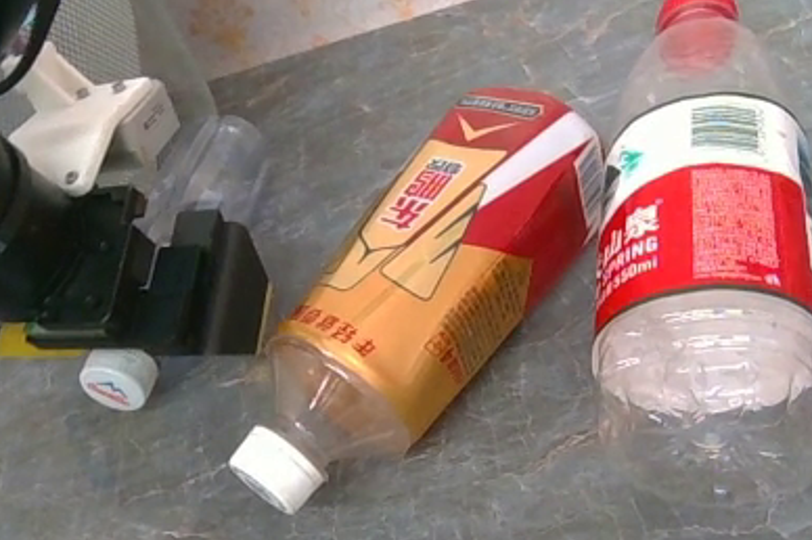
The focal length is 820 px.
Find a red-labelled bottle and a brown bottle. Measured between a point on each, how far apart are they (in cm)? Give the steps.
Red-labelled bottle: pixel (706, 237), depth ≈ 23.4 cm
Brown bottle: pixel (444, 279), depth ≈ 28.1 cm
Gap across the image ≈ 6.9 cm
Depth gap = 28.1 - 23.4 = 4.7 cm
Total distance = √(gap across the image² + depth gap²) = √(6.9² + 4.7²) = 8.3 cm
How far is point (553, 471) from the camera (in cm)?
27.6
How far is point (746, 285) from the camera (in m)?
0.220
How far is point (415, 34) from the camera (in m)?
0.534
